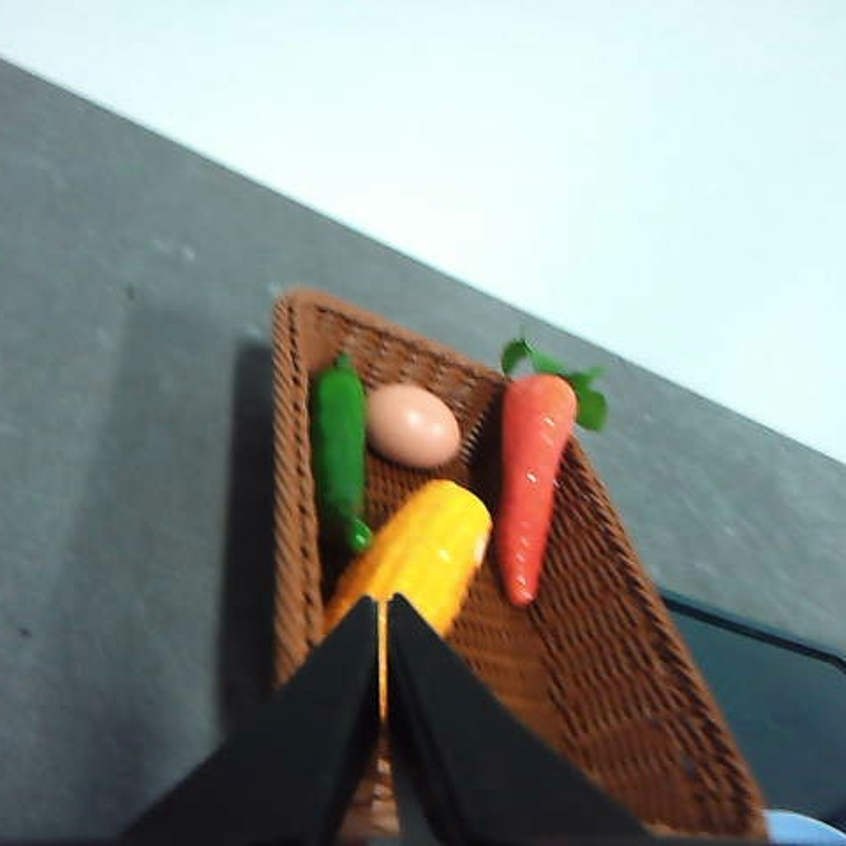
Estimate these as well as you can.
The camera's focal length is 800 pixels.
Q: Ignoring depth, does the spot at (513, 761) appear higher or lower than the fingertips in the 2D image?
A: The spot at (513, 761) is lower in the 2D image.
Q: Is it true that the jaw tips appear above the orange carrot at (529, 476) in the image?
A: Nope.
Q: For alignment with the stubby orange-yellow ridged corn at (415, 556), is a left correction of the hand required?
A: nope
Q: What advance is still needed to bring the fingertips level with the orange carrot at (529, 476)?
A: In the pointing direction, the distance still to close between the jaws and the orange carrot at (529, 476) is 28.4 cm.
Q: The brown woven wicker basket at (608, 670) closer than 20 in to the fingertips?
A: yep
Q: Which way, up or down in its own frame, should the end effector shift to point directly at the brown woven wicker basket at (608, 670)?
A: In the end effector's frame, pointing straight at the brown woven wicker basket at (608, 670) requires the gripper to move down.
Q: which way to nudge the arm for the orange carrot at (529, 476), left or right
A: Compared with the jaws, the orange carrot at (529, 476) is off to the right.
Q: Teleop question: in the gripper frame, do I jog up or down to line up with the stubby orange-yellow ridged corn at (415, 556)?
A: For pointing at the stubby orange-yellow ridged corn at (415, 556), the required vertical shift in the tool frame is down.
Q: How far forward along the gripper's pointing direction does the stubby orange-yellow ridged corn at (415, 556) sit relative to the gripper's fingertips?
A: Ignoring sideways offset, the stubby orange-yellow ridged corn at (415, 556) is ahead of the fingertips along the tool axis by 17.0 cm.
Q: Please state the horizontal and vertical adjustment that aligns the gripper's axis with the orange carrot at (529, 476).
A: The sideways and vertical offset from the gripper's axis to the orange carrot at (529, 476) is 7.7 cm to the right and 10.5 cm down.
